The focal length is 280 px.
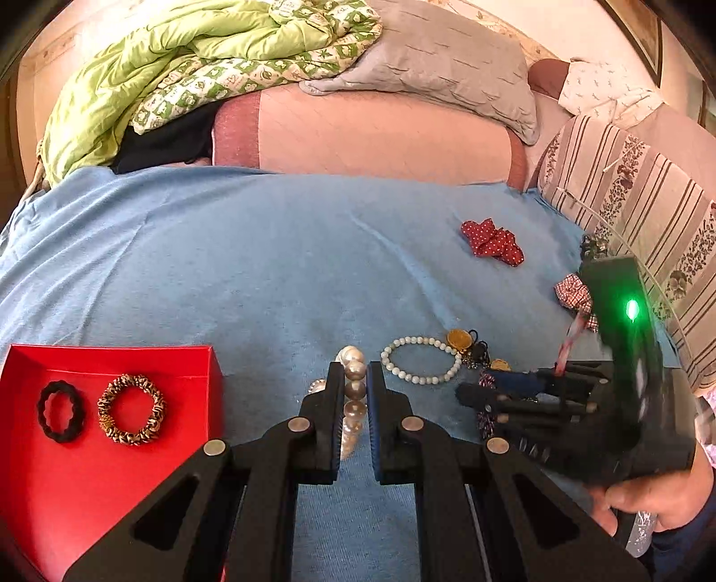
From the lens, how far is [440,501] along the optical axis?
4.9 centimetres

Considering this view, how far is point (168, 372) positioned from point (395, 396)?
164 mm

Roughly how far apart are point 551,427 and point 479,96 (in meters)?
0.713

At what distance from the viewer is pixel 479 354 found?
224mm

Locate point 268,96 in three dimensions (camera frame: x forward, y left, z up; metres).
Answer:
(0.410, 0.171, 0.398)

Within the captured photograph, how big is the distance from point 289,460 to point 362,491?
0.107 metres

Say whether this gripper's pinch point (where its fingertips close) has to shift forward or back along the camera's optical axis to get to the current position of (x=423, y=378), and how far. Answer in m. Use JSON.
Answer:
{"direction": "forward", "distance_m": 0.075}

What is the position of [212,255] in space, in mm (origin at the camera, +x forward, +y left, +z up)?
(269, 157, 48)

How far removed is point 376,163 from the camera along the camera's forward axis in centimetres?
52.5

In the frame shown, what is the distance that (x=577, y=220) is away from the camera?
1.744 feet

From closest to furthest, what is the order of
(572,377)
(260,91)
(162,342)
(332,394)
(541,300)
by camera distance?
(332,394), (572,377), (162,342), (541,300), (260,91)

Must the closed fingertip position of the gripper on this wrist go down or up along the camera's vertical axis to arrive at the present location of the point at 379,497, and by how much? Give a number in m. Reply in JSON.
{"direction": "down", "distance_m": 0.087}

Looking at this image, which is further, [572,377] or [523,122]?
[523,122]

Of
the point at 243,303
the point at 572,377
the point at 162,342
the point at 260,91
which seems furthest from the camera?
the point at 260,91

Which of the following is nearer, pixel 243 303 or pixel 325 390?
pixel 325 390

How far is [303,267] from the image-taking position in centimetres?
27.9

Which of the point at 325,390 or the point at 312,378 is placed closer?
the point at 325,390

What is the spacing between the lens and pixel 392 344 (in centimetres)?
22.5

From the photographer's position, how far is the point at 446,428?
17.7 cm

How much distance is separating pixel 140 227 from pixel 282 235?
210 millimetres

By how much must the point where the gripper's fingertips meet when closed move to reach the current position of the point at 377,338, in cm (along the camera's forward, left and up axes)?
(9.9, -1.9, 0.2)

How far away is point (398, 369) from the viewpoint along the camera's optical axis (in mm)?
208

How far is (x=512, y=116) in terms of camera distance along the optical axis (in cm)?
53.2

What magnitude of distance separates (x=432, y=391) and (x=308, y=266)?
0.171 metres

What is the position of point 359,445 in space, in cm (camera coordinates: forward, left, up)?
(16.1, -0.2, -9.5)

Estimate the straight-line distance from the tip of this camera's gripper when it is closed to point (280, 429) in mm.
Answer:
60

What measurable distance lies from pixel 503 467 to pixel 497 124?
798 mm
